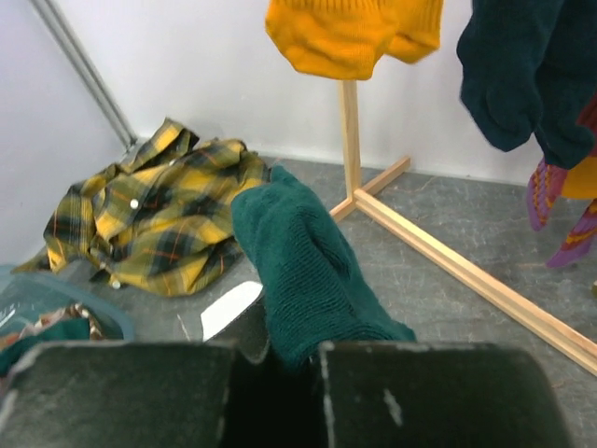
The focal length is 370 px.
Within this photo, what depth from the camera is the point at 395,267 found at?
1.793 feet

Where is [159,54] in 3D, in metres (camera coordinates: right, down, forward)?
(-0.266, -0.330, 0.702)

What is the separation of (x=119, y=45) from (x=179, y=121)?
185 mm

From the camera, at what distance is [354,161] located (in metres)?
0.554

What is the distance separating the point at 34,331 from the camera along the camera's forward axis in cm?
50.0

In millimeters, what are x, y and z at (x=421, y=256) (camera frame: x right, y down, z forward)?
(188, 48, 551)

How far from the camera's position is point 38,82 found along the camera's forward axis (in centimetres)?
71.0

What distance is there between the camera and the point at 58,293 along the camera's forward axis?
53.7 centimetres

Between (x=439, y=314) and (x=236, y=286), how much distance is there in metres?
0.299

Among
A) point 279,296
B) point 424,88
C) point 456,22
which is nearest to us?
point 279,296

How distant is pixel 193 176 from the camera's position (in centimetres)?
62.3

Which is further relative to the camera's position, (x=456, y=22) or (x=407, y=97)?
(x=407, y=97)

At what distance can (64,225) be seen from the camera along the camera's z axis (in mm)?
599

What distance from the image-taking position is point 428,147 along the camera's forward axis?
639 mm

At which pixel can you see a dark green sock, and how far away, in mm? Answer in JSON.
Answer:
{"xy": [308, 280], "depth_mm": 87}

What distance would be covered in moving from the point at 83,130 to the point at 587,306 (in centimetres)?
97.7

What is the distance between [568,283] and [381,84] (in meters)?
0.395
